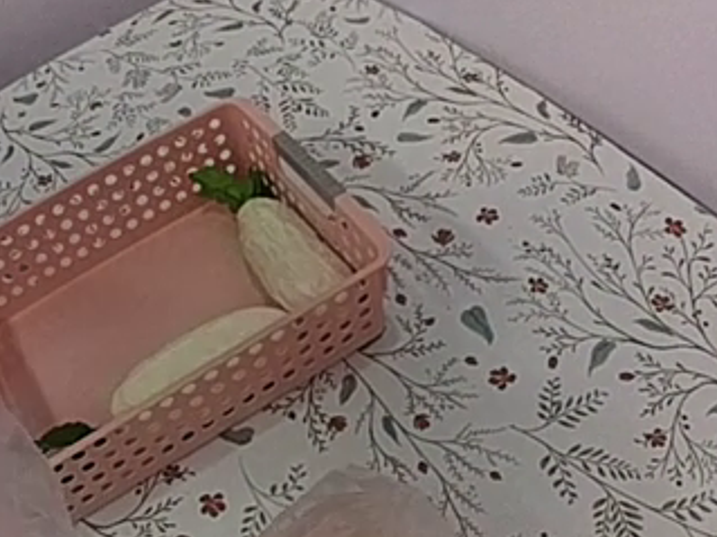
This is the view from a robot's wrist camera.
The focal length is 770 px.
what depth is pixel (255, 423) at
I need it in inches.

19 inches

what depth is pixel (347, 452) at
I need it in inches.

18 inches

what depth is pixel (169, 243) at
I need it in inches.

23 inches

